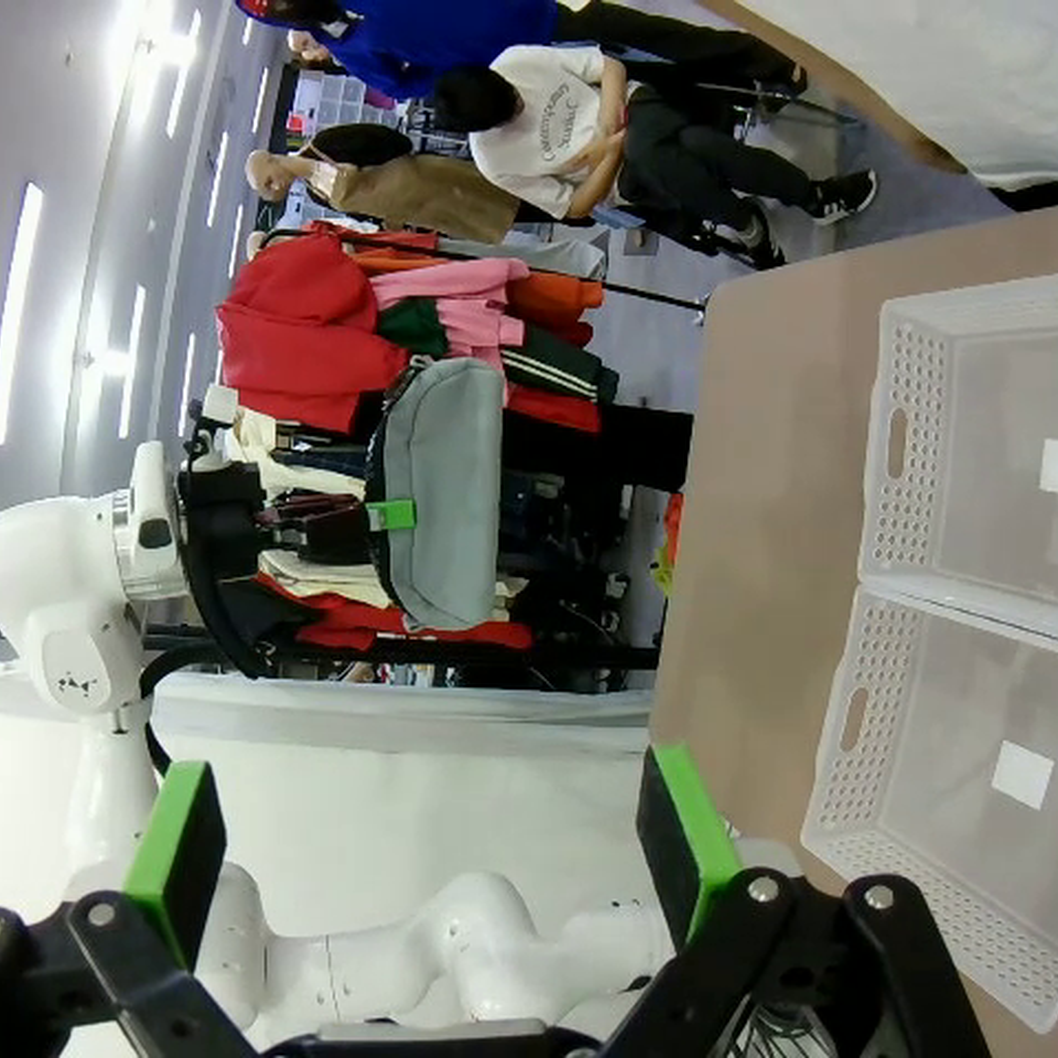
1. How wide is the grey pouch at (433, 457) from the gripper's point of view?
~10.3 cm
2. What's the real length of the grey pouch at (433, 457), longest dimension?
~20.9 cm
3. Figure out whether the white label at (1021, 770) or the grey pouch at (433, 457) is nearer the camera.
the white label
